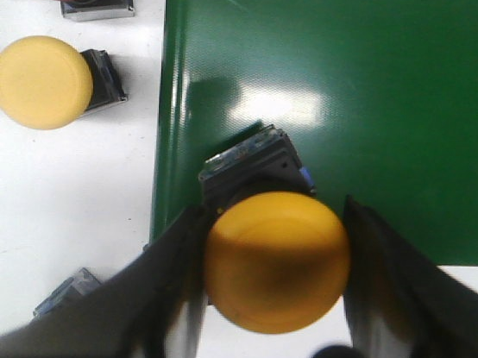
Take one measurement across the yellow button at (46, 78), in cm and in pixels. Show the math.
Physical span: about 3.7 cm
Endpoints: (46, 36), (46, 128)
Span in pixels = 128 - 36 = 92 px
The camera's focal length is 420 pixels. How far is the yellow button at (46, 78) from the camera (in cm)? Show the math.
Distance from the camera = focal length * physical span / span in pixels = 420 * 3.7 / 92 = 16.9 cm
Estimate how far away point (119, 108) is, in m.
0.249
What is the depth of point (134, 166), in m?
0.253
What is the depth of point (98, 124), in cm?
24.8
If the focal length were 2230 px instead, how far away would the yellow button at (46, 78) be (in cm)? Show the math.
Distance from the camera = focal length * physical span / span in pixels = 2230 * 3.7 / 92 = 89.7 cm
